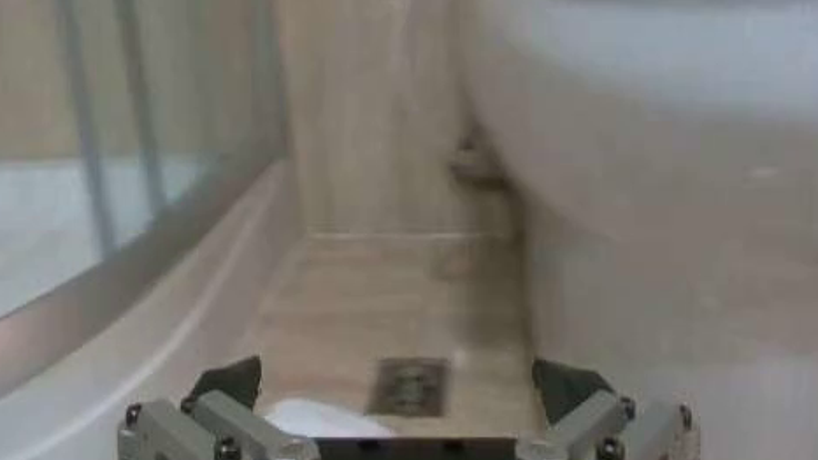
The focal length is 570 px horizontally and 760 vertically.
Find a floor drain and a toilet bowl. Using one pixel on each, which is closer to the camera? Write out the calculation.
Floor drain: pixel (411, 385), depth ≈ 79.7 cm
Toilet bowl: pixel (680, 109), depth ≈ 33.0 cm
Compare the depths: 33.0 < 79.7
Closer to the camera: toilet bowl
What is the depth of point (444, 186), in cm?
108.2
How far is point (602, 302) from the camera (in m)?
0.473
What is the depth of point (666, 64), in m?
0.329
